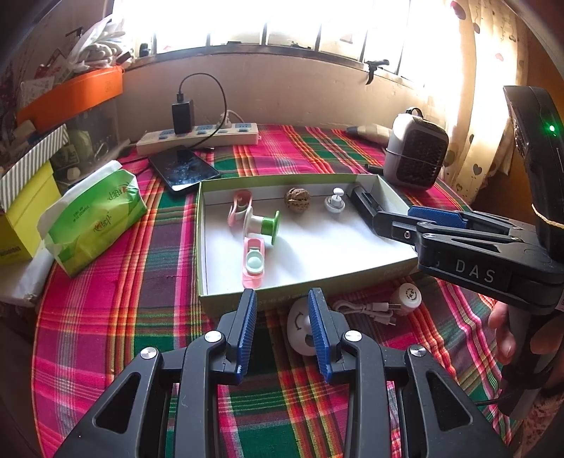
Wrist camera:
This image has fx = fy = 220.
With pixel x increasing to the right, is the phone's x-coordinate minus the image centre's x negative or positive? Negative.
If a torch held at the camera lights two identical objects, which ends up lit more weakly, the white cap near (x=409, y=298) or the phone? The phone.
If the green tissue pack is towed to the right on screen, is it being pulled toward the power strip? Yes.
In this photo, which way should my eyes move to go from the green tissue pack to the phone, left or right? Right.
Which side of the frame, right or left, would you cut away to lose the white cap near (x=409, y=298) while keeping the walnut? Right.
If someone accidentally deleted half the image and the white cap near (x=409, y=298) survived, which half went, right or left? Left.
